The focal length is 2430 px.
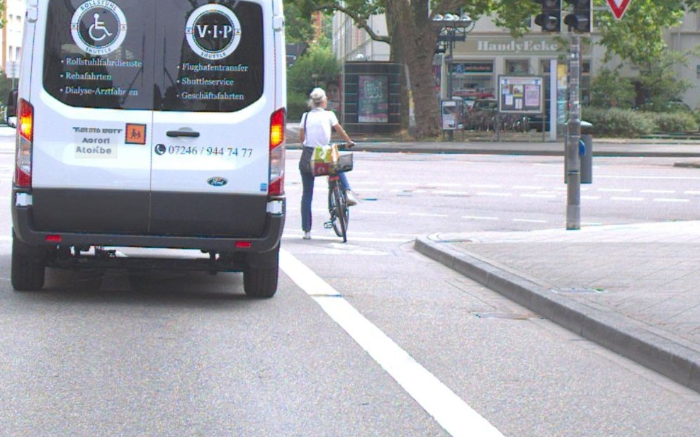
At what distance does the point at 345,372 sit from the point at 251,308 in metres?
3.91

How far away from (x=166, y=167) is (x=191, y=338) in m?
2.31

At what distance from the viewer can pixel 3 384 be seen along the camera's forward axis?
41.4 ft

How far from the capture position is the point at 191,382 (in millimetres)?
12921

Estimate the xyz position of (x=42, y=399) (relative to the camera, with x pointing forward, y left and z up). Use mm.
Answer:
(12034, 1527, -892)

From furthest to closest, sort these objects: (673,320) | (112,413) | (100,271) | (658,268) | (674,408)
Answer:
(658,268) > (100,271) > (673,320) > (674,408) > (112,413)

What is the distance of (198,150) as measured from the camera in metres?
17.4

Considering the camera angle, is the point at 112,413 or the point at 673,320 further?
the point at 673,320

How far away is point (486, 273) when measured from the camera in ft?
70.4

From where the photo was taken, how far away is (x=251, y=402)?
40.2 feet

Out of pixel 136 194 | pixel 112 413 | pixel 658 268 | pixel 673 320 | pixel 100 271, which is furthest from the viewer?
pixel 658 268

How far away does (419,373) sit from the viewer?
13679mm

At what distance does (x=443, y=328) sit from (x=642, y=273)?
12.2 ft

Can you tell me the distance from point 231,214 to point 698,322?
11.7 ft

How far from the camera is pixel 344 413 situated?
38.7 ft

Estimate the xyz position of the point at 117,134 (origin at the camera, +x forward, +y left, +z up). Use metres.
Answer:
(17.33, 1.66, 0.59)

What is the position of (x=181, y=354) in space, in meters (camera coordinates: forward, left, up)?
(14.25, 0.99, -0.79)

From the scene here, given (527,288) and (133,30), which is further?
(527,288)

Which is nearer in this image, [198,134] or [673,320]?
[673,320]

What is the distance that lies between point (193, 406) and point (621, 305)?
19.5ft

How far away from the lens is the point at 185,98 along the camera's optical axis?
57.0 feet

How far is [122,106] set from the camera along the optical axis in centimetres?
1737

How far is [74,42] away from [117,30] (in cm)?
34
